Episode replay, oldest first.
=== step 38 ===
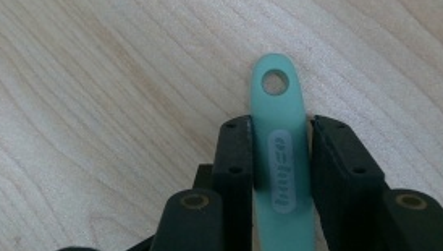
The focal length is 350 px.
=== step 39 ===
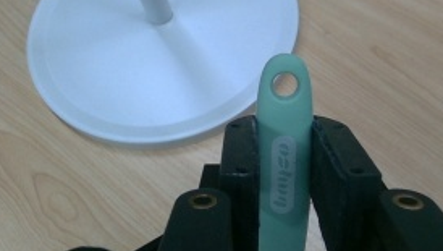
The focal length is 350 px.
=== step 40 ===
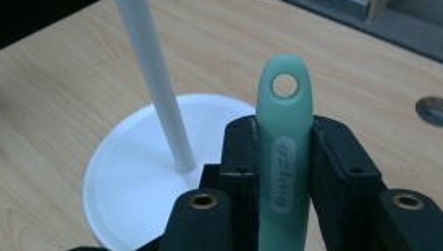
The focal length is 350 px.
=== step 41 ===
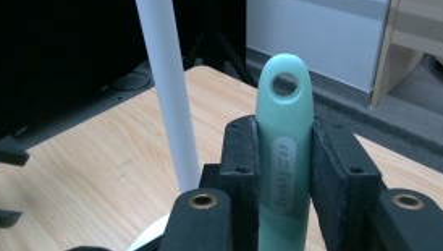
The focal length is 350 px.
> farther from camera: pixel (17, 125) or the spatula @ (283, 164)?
pixel (17, 125)
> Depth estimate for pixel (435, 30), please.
approx. 1.252 meters
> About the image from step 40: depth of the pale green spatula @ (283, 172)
approx. 0.104 meters
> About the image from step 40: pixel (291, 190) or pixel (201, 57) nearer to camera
pixel (291, 190)
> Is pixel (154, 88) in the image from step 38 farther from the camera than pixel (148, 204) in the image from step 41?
no
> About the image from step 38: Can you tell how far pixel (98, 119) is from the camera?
approx. 0.115 meters
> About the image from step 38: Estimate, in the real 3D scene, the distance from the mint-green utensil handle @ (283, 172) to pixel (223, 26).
approx. 0.050 meters
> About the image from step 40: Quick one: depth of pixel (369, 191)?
approx. 0.073 meters
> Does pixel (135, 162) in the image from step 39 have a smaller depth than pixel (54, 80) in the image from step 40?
yes
